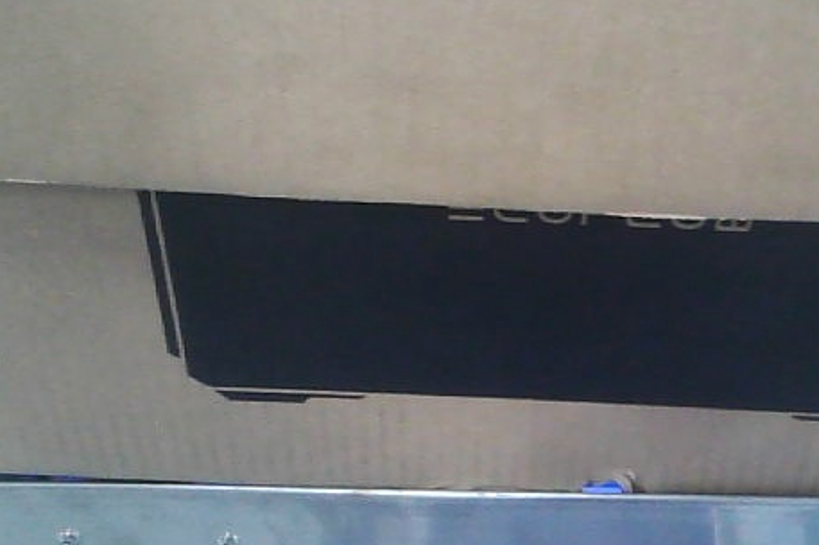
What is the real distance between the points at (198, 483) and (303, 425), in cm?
4.8
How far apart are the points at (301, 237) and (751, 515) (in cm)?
17.5
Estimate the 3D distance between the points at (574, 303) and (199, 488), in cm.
14.7
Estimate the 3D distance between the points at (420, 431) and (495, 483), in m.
0.033
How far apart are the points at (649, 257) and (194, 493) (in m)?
0.176
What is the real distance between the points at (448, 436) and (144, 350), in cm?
9.8
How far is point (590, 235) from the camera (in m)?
0.246
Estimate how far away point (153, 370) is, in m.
0.274
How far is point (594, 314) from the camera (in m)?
0.259
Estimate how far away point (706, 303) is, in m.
0.257
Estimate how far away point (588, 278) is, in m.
0.253
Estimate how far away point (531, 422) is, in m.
0.281
